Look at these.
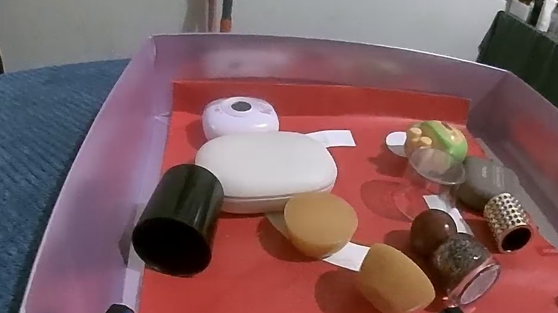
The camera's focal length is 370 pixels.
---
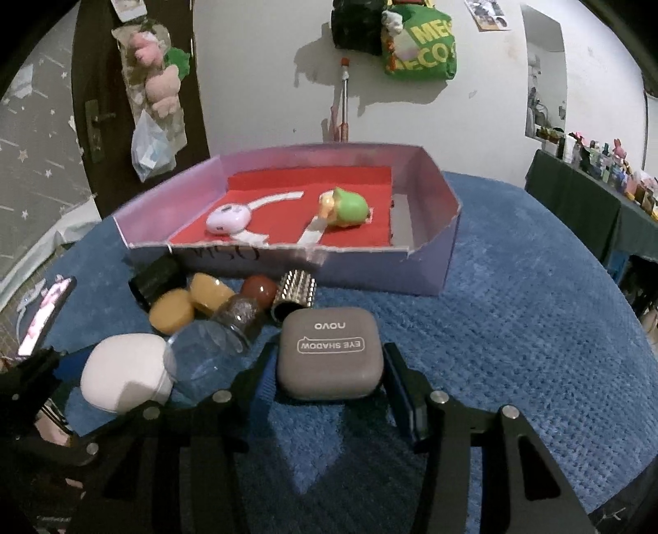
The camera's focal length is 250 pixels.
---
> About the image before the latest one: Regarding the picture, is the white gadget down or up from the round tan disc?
up
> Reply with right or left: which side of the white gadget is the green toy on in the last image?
right
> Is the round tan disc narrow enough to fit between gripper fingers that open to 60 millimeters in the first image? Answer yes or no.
yes
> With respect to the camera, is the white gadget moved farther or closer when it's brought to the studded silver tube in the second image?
closer
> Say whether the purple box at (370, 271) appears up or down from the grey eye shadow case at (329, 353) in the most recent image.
up
